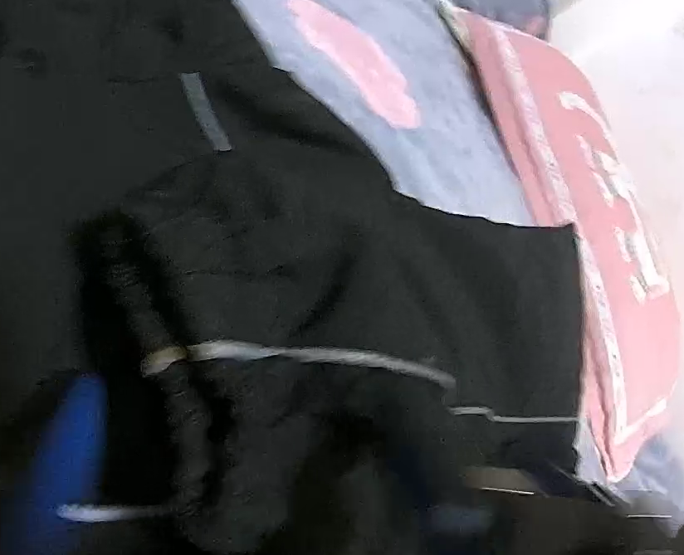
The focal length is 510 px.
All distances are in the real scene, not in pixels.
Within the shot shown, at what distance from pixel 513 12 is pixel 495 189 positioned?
0.43 m

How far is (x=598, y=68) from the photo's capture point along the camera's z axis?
85.5 cm

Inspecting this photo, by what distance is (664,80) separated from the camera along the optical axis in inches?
30.76

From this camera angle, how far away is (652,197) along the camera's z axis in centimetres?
81.4

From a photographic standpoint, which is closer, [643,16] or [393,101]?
[393,101]

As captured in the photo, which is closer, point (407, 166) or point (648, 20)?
point (407, 166)

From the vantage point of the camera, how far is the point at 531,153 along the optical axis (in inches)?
24.00

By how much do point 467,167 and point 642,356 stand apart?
33.4 centimetres

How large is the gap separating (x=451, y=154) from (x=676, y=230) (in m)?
0.61

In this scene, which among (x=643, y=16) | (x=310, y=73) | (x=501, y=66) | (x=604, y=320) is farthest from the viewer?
(x=643, y=16)

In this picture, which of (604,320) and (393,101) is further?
(604,320)

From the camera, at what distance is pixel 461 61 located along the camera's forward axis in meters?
0.66

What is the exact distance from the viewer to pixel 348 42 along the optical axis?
383 mm

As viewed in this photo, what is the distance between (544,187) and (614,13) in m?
0.48

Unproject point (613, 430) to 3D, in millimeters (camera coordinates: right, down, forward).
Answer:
(314, 174, 507)

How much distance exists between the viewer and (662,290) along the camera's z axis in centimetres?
61.0

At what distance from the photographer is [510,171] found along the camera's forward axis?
0.60 meters

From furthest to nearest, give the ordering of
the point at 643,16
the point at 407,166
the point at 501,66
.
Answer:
the point at 643,16 → the point at 501,66 → the point at 407,166

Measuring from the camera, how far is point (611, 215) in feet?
1.94

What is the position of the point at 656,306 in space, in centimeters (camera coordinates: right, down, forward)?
(42.2, 4.5, 58.9)

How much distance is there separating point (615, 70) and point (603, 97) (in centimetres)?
6.3

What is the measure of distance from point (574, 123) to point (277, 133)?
0.57 m

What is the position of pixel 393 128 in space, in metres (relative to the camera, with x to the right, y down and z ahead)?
(0.040, -0.110, 0.371)
